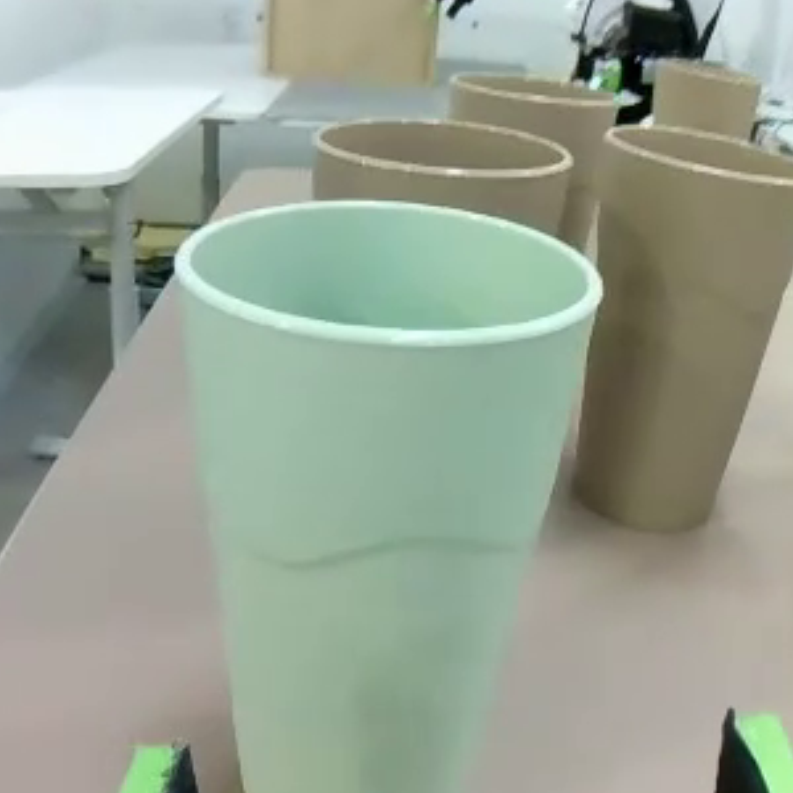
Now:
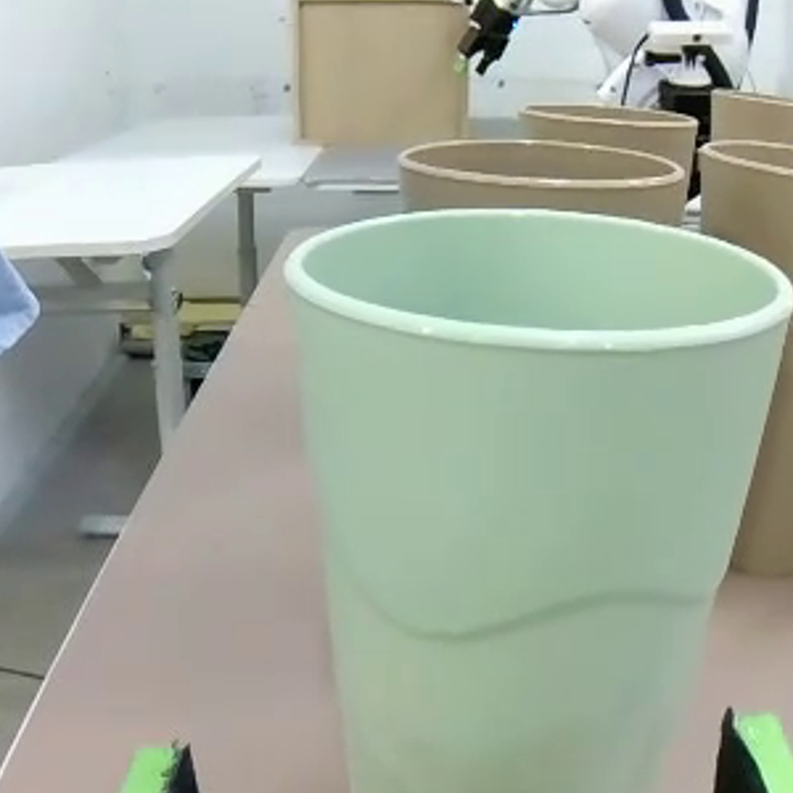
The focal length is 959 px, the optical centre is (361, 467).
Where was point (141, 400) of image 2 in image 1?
[97, 321]
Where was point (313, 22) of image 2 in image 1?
out of view
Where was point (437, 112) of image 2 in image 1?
[405, 51]
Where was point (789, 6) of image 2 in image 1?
out of view
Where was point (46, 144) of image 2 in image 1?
[14, 66]
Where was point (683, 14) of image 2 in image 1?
out of view
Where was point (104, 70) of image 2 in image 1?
out of view
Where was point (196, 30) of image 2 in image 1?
out of view
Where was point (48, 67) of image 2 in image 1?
out of view
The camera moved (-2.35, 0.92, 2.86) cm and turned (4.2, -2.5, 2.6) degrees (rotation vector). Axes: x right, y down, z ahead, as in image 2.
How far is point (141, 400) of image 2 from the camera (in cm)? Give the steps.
In image 1: (97, 321)
Lens distortion: too large to triangulate
Estimated depth ≈ 297.8 cm
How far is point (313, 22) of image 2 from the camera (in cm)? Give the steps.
In image 1: out of view, so can't triangulate
Estimated depth ≈ 199.0 cm
